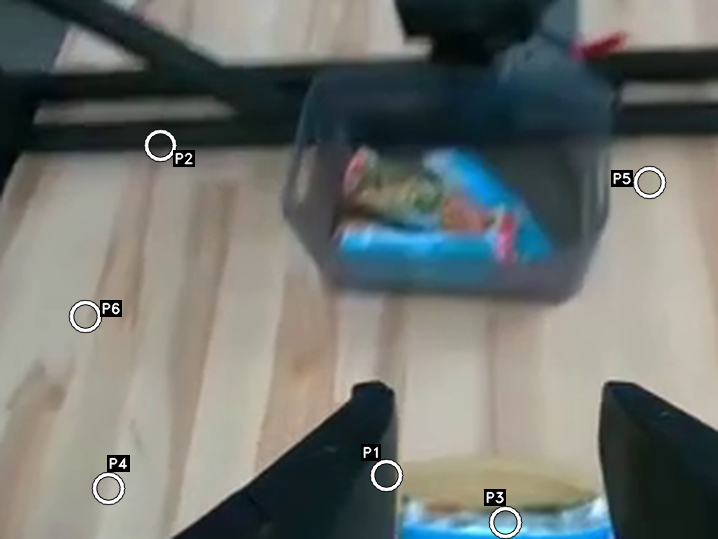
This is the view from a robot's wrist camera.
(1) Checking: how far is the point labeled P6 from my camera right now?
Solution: About 56.9 centimetres.
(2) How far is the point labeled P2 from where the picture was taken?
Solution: About 63.9 centimetres.
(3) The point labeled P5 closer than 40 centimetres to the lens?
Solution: No.
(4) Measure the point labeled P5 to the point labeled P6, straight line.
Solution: About 40.0 centimetres.
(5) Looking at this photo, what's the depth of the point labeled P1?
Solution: About 8.9 centimetres.
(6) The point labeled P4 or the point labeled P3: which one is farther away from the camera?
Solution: The point labeled P4.
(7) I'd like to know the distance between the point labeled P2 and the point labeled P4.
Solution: About 26.7 centimetres.
